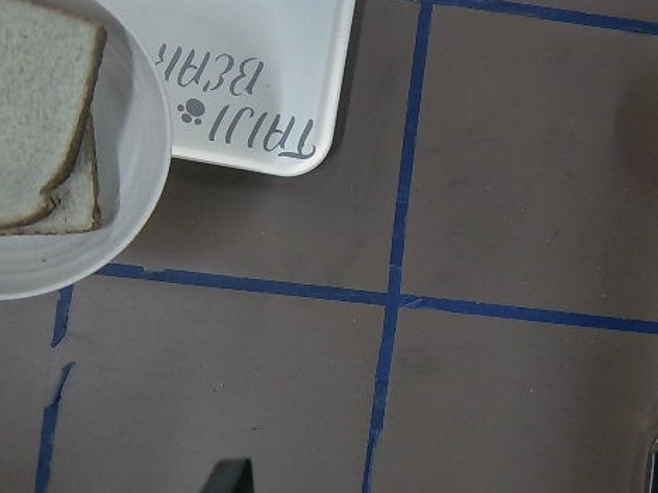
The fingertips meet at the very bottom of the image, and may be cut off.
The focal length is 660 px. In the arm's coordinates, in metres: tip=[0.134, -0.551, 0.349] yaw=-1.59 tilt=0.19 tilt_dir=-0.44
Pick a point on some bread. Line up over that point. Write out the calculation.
Bread: at (23, 58)
Where the gripper would land: (382, 339)
Error right in the image ≈ -0.202 m
Error up in the image ≈ 0.171 m
Image right, in the arm's axes = (cos(yaw), sin(yaw)) = (cos(-1.59), sin(-1.59)) = (-0.019, -1.000)
Image up, in the arm's axes = (-sin(yaw), cos(yaw)) = (1.000, -0.019)
Move = error right · image right + error up · image up = -0.202 · (-0.019, -1.000) + 0.171 · (1.000, -0.019) = (0.175, 0.199) m
New position = tip + move = (0.134, -0.551) + (0.175, 0.199) = (0.309, -0.352) m
Length of the move = √(0.175² + 0.199²) = 0.265 m
Lined up to begin with (within 0.02 m)? 0.265 ≥ 0.02, so no
